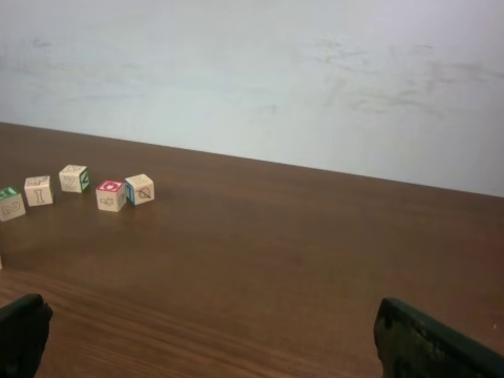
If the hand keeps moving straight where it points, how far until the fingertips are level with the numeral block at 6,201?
I'd say 30.6 centimeters.
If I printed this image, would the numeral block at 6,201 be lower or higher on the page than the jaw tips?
The numeral block at 6,201 is higher in the image.
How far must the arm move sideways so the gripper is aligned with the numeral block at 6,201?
Approximately 25.8 centimeters left.
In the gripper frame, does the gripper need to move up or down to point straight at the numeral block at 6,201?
It's down.
